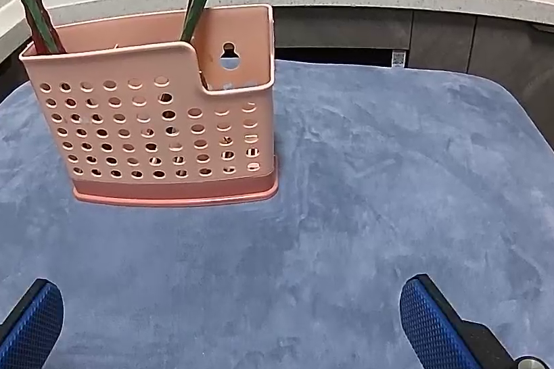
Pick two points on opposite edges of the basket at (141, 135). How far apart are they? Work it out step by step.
Physical size ≈ 15.9 cm
Edges: (144, 14), (158, 204)
Size in the image = √((158 - 144)² + (204 - 14)²) = 191 px
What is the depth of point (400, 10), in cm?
62.2
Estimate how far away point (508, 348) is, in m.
0.219
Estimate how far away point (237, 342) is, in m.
0.254
